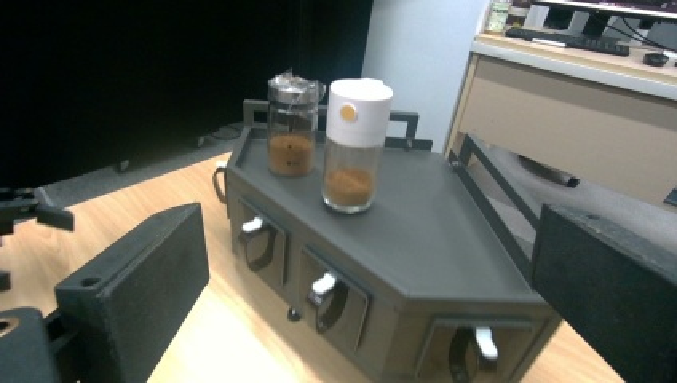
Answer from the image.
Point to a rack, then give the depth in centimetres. <431, 232>, 36.3 cm
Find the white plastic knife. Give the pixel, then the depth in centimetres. There isn't a white plastic knife in this view.
